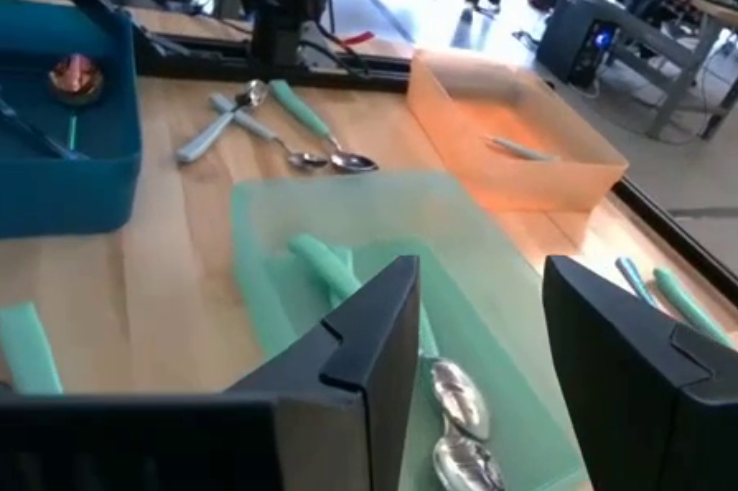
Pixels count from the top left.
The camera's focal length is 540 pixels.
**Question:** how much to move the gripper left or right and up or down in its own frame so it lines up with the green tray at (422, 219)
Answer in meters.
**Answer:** 0.030 to the left, 0.132 down

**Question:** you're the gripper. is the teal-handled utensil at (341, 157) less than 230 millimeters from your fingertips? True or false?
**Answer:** false

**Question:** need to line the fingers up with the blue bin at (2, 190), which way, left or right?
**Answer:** left

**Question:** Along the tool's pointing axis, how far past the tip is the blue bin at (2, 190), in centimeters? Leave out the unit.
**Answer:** 20.6

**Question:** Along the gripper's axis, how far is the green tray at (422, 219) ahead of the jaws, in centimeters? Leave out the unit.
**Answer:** 34.5

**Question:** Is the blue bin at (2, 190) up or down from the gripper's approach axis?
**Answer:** down

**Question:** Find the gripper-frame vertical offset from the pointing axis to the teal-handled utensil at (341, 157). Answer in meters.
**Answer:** 0.096 down

